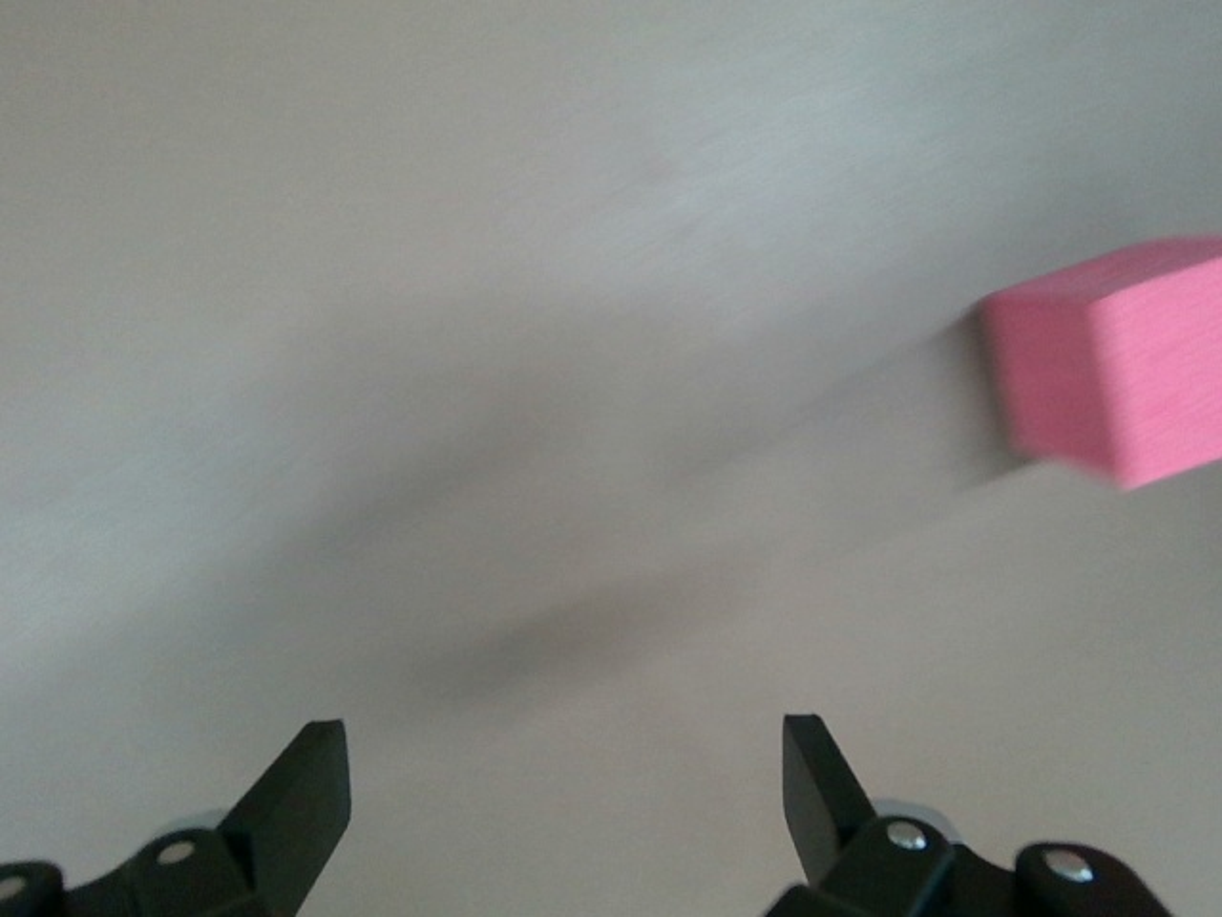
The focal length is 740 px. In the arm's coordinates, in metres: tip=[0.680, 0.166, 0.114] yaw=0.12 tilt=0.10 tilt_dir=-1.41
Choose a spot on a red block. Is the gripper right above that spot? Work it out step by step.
Red block: pixel (1117, 363)
Going straight down, the gripper lands at: (582, 554)
Gap right in the picture ~ 0.158 m
Gap up in the picture ~ 0.075 m
Picture right, in the arm's axes = (cos(yaw), sin(yaw)) = (cos(0.12), sin(0.12)) = (0.993, 0.120)
Picture up, in the arm's axes = (-sin(yaw), cos(yaw)) = (-0.120, 0.993)
Move = gap right * picture right + gap up * picture up = 0.158 * (0.993, 0.120) + 0.075 * (-0.120, 0.993) = (0.148, 0.093) m
New position = tip + move = (0.680, 0.166) + (0.148, 0.093) = (0.828, 0.259) m
Length of the move = sqrt(0.148**2 + 0.093**2) = 0.175 m
Lined up (within 0.02 m)? 0.175 >= 0.02, so no
